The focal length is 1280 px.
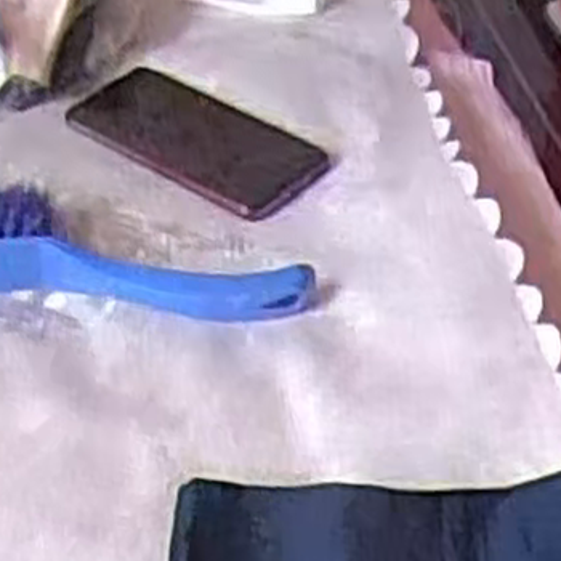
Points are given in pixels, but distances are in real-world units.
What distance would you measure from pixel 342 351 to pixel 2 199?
222mm

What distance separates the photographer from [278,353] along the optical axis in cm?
66.5

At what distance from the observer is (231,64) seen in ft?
2.959

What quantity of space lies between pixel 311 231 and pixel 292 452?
0.178 meters

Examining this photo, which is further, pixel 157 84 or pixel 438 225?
pixel 157 84

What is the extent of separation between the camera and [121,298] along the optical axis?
709 millimetres

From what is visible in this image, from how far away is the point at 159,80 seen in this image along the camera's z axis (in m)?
0.884

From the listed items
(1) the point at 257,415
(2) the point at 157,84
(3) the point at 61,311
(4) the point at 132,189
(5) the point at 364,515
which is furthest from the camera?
(2) the point at 157,84

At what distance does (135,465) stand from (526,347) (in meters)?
0.205

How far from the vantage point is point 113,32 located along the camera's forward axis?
35.77 inches

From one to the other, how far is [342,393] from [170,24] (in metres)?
0.407

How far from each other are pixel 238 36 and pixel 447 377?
1.292ft

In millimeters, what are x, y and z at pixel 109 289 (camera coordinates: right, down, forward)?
(-95, 5, 712)

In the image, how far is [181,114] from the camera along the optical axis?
87.2 centimetres

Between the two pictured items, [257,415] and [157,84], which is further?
[157,84]

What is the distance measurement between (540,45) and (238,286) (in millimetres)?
550

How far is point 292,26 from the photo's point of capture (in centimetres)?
92.6

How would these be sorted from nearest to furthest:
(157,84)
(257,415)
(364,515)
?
(364,515), (257,415), (157,84)

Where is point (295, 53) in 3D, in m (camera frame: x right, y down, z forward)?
(0.010, -0.157, 0.914)

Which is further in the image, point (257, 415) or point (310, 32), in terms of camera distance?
point (310, 32)

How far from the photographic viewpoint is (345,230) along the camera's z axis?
74.8cm

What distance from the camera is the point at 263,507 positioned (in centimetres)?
55.8

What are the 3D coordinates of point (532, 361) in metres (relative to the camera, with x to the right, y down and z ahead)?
(0.125, 0.041, 0.644)
